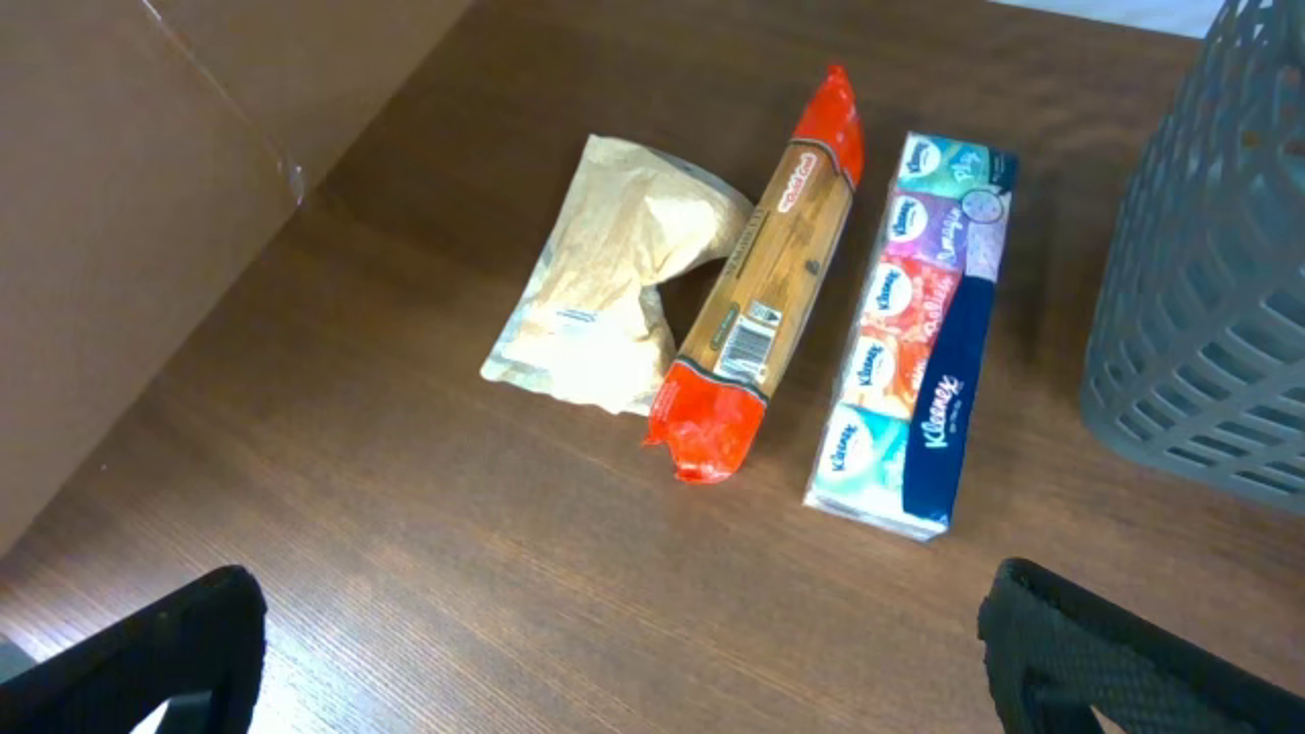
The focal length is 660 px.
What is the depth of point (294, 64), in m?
0.53
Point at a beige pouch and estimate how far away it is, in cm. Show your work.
Position in the image: (655, 215)
Opposite edges: (564, 401), (677, 159)
Size in pixels = sqrt((677 - 564)^2 + (401 - 159)^2) = 267 px
Real size ≈ 19.8 cm
Depth = focal length * real size / size in pixels = 660 * 19.8 / 267 = 48.9 cm
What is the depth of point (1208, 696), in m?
0.06
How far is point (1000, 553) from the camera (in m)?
0.38
